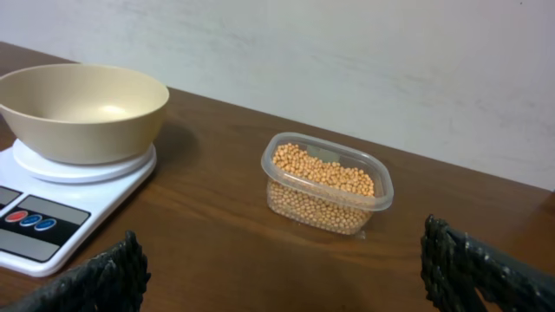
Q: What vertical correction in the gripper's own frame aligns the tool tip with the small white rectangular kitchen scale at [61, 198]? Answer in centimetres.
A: 8.3 cm down
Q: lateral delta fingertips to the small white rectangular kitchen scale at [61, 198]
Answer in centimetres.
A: 21.4 cm to the left
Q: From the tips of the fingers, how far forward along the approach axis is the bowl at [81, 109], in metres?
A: approximately 0.288 m
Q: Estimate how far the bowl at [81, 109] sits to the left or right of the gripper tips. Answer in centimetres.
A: 25.8 cm to the left
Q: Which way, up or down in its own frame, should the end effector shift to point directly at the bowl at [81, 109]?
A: down
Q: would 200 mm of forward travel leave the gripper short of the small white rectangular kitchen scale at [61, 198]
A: no
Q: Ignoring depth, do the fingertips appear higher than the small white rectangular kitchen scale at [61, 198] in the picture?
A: no
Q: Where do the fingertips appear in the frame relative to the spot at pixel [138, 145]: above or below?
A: below
